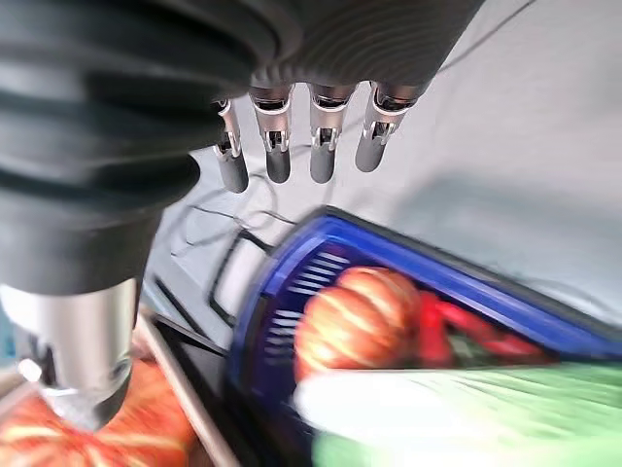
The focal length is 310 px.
Estimate the real-world distance between the surface at (252, 94) and the surface at (37, 163). Use millimetres. Leave out the unit.
Answer:
105
How far is the surface at (324, 96) from where the picture was taken, in millimetres? Leave out the unit.
Answer:
136
The surface at (325, 98) is how far from the camera, in millimetres? Leave out the unit.
Answer:
138
Can you tell if the surface at (454, 100) is more than 300 millimeters away from the camera? (Y/N)
Answer:
Y
does the surface at (270, 134) sit further than 200 millimeters away from the lens
(Y/N)
Answer:
N
So is the surface at (37, 163) further from the camera than 99 millimeters, would you say? (Y/N)
Answer:
N
